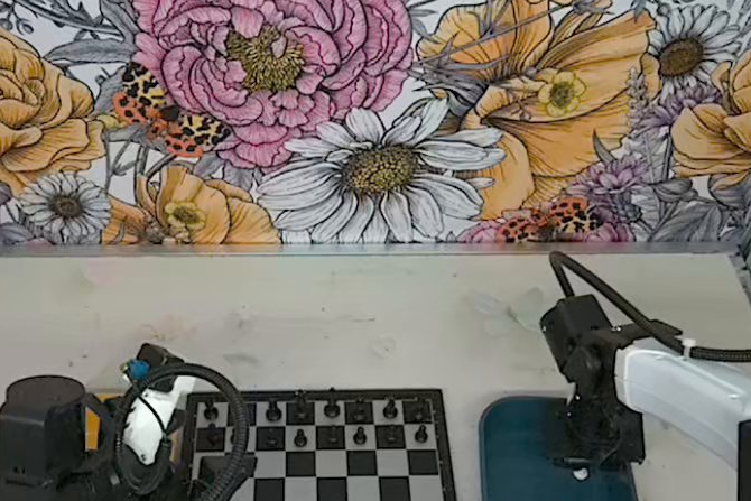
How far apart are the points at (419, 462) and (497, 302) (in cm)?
29.2
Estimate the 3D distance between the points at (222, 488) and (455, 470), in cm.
49.3
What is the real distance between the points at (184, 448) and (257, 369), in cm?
15.4
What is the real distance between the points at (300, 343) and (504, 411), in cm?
29.1
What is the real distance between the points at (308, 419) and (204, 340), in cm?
20.2
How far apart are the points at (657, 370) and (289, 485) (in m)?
0.45
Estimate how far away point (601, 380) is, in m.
0.76
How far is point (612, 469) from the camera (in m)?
0.90
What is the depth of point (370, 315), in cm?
116.2
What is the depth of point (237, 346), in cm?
113.3
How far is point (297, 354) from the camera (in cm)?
112.3
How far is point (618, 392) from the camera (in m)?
0.74
